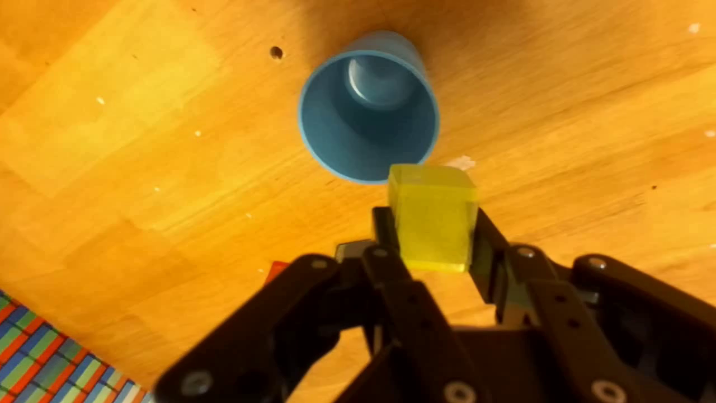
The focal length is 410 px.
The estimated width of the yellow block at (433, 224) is 3 cm.
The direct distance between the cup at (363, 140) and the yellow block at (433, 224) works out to 13 cm.
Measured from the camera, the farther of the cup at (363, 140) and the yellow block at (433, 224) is the cup.
